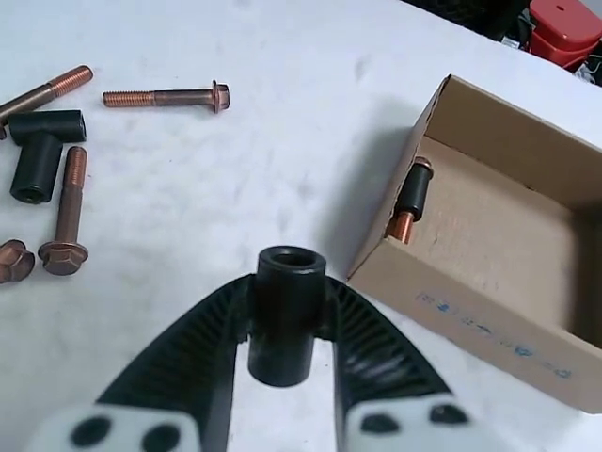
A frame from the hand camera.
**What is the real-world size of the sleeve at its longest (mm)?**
41 mm

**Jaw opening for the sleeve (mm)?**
21 mm

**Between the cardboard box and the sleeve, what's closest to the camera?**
the sleeve

